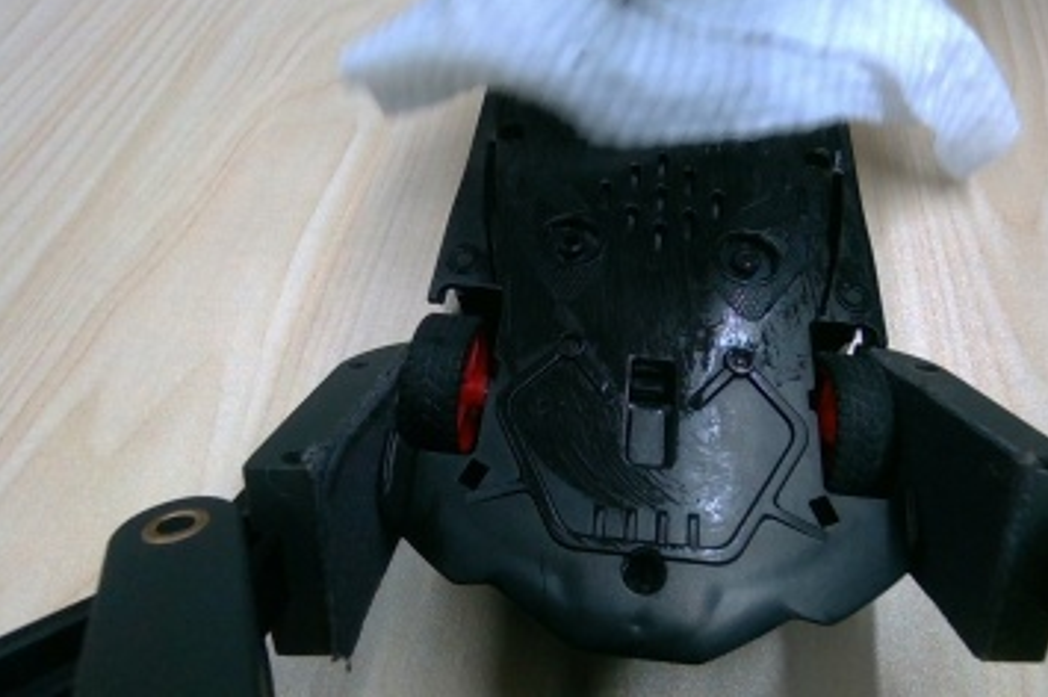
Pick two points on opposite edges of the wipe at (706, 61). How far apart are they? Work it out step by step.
Physical size ~ 12.1 cm
Opposite edges: (375, 32), (1004, 87)
Size in pixels = sqrt((1004 - 375)**2 + (87 - 32)**2) = 631 px
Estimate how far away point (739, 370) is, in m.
0.080
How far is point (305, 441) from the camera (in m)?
0.064
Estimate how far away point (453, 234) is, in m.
0.093
